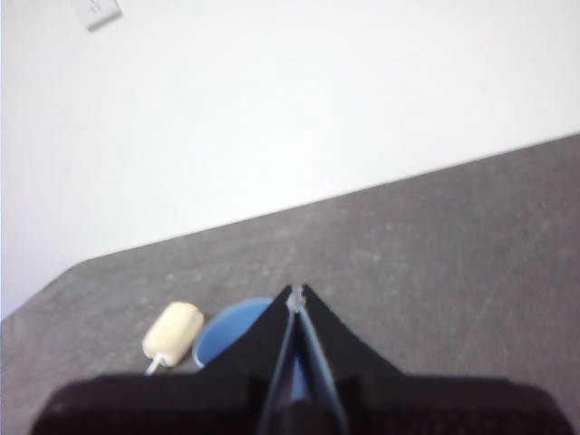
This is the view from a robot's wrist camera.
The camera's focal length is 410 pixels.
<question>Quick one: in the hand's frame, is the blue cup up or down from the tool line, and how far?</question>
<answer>0.158 m down</answer>
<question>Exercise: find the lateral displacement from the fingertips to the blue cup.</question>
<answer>0.058 m left</answer>
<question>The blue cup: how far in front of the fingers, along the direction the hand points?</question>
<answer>0.206 m</answer>
